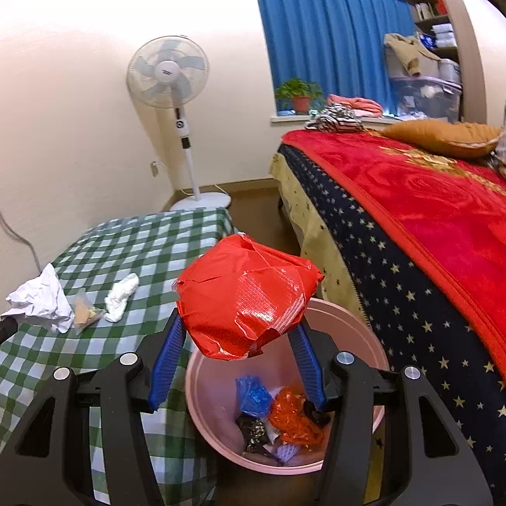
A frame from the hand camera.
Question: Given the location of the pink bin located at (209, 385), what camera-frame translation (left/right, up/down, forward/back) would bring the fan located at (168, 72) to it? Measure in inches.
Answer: right 12.0in, down 43.5in and back 24.4in

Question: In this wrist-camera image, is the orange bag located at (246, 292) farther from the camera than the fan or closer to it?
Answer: closer

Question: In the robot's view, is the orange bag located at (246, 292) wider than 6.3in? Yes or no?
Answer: no

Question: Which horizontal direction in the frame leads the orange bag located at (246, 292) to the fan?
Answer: left

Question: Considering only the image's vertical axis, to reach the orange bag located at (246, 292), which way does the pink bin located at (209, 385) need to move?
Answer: up

